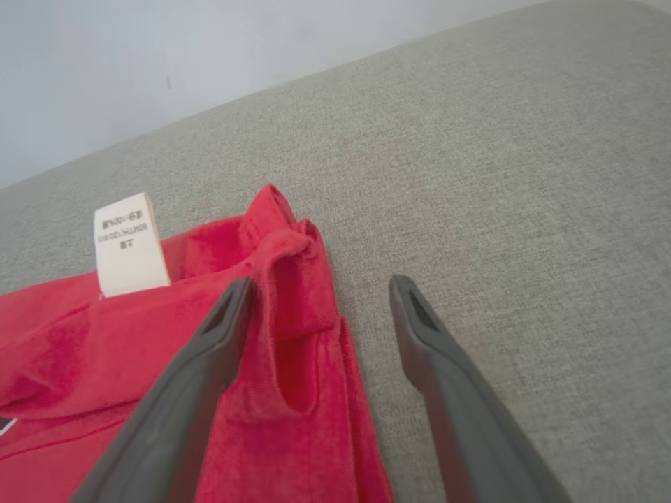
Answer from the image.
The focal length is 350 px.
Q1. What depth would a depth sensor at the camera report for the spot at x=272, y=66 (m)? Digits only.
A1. 0.454

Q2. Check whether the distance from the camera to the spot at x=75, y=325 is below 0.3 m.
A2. yes

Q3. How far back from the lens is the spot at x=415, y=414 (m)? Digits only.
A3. 0.105

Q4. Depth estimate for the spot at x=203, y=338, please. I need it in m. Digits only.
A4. 0.084

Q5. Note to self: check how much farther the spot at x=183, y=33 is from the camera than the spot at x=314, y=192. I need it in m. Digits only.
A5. 0.236

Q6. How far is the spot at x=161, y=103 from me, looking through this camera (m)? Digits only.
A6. 0.472

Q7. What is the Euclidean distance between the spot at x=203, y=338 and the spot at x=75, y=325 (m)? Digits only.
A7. 0.092

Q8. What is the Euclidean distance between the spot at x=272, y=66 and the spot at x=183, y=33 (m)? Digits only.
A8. 0.108

